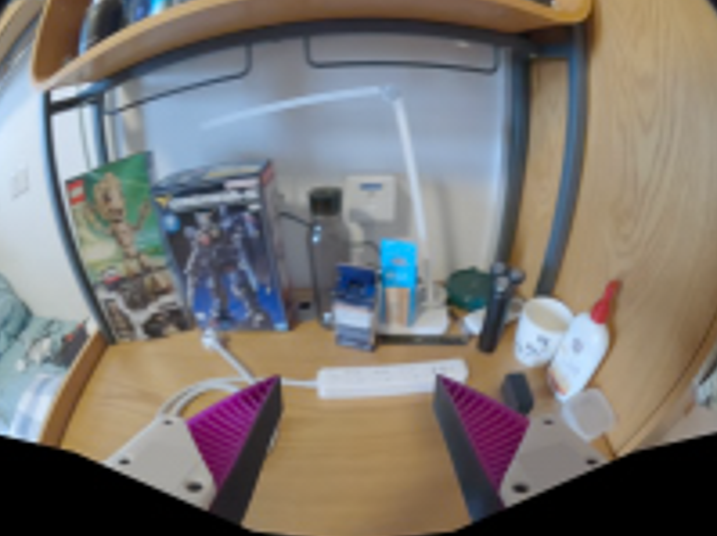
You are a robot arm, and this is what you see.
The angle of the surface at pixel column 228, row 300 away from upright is 3°.
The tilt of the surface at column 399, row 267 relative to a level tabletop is 89°.
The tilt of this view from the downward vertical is 58°.
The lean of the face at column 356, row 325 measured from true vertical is 2°.
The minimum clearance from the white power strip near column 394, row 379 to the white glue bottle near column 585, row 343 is 13.3 cm.
